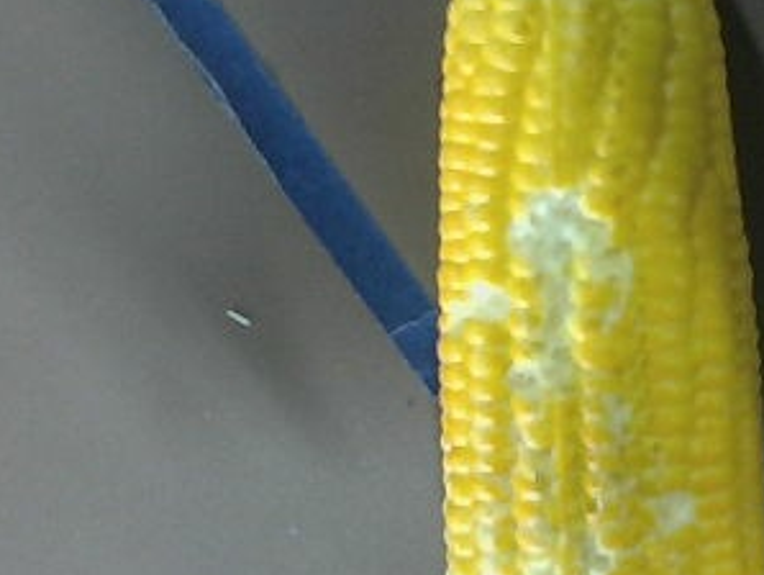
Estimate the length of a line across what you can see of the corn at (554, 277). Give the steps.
True size ≈ 4.5 cm
Endpoints: (439, 283), (746, 269)
Size in pixels = √((746 - 439)² + (283 - 269)²) = 307 px
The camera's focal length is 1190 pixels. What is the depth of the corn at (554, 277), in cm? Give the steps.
Depth = focal length × true size / size in pixels = 1190 × 4.5 / 307 = 17.4 cm
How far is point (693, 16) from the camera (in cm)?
17.0
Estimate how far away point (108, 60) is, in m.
0.203
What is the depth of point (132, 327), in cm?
21.0
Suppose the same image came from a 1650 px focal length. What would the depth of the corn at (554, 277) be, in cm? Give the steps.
Depth = focal length × true size / size in pixels = 1650 × 4.5 / 307 = 24.2 cm
